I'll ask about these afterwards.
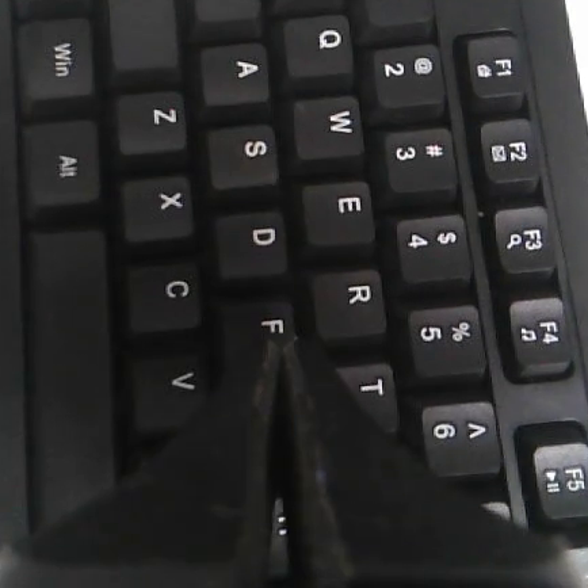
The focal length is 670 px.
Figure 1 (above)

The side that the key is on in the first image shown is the left.
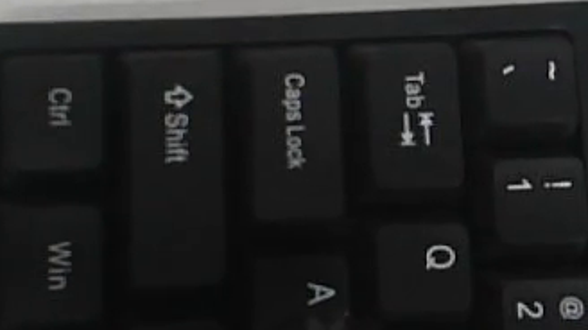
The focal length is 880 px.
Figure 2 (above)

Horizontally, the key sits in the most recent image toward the left.
